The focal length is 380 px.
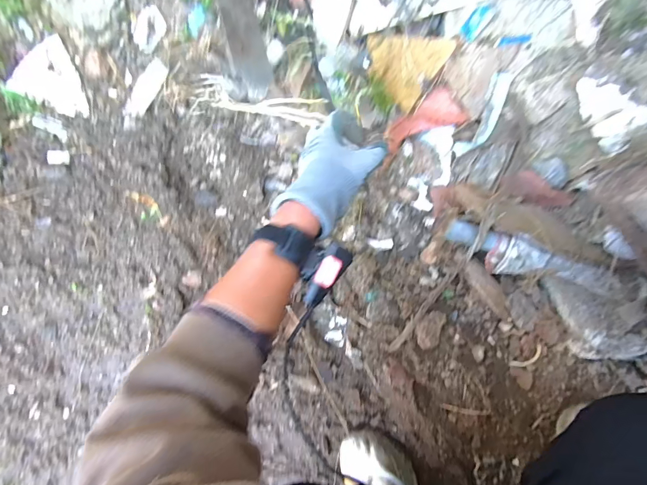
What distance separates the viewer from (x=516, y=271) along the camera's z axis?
46.8 cm

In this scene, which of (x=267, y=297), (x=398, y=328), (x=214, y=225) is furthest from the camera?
(x=214, y=225)

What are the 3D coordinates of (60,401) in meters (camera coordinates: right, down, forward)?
(-0.498, 0.301, 0.714)

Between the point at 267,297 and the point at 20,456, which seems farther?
the point at 20,456

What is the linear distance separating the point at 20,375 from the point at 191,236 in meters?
0.442

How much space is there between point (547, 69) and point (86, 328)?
2.758 ft

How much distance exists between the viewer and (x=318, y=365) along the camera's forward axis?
0.596m

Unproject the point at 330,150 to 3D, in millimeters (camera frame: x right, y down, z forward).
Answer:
(8, -101, 414)

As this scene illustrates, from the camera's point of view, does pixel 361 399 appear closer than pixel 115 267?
Yes

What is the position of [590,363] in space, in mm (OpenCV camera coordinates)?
(392, 179, 553)

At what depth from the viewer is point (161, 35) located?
643 mm

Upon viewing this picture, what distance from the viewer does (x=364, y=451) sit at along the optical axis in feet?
1.852

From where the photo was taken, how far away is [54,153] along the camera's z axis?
705 mm

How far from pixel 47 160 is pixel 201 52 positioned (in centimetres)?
36.2

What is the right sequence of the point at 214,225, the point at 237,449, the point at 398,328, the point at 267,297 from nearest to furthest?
the point at 237,449 < the point at 267,297 < the point at 398,328 < the point at 214,225

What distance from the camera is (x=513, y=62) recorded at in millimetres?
469

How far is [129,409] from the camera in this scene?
273 mm

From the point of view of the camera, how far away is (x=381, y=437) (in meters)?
0.580

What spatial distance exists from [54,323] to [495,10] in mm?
882

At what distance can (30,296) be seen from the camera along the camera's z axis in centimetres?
71.9

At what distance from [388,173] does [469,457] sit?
440mm

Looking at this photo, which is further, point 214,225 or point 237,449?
point 214,225

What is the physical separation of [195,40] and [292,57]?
182 millimetres
